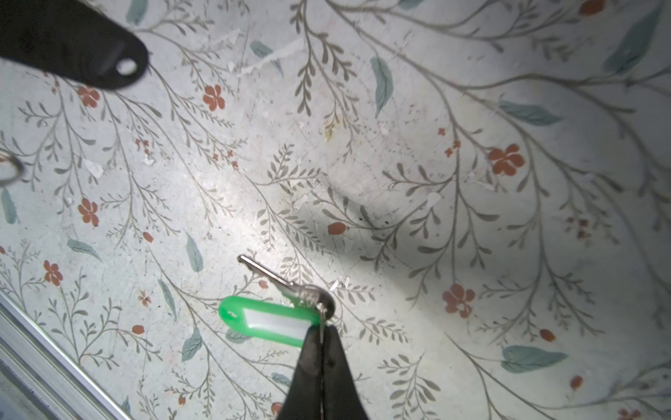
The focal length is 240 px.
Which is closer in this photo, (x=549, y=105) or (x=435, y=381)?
(x=549, y=105)

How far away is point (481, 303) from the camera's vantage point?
133 mm

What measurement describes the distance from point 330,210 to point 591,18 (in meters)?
0.145

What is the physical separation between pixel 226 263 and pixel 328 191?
81 millimetres

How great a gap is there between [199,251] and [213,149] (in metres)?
0.064

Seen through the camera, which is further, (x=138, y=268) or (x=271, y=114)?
(x=138, y=268)

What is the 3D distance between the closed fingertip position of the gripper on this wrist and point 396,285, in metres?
0.064

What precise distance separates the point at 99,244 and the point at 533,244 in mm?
277

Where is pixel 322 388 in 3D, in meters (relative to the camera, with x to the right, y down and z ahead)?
(0.000, 0.047, 0.064)

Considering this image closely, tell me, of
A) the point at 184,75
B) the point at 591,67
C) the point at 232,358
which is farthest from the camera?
the point at 232,358

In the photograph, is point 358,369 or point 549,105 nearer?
point 549,105

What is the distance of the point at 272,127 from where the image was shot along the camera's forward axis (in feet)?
0.446

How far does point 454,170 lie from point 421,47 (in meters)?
0.061

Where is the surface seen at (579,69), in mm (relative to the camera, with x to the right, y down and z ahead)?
(119, -58, 109)

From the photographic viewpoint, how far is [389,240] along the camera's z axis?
136 millimetres

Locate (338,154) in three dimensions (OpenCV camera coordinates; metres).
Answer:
(0.009, -0.026, 0.133)

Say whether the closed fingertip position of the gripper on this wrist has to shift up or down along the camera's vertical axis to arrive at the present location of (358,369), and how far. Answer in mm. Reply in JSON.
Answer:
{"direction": "down", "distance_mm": 50}

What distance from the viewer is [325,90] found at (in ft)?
0.421

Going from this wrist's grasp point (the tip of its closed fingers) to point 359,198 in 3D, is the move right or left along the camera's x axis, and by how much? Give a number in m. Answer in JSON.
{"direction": "right", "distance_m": 0.021}

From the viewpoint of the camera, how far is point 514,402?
0.456 ft

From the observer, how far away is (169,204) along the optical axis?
0.155 m

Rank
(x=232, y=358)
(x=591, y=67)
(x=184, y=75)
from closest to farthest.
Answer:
(x=591, y=67) < (x=184, y=75) < (x=232, y=358)

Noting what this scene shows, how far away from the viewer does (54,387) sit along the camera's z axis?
202 millimetres

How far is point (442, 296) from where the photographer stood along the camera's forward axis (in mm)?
136

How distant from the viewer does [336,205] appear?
13.7cm

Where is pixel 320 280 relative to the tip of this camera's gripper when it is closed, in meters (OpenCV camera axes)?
(-0.001, -0.006, 0.052)

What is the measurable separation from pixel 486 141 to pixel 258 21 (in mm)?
134
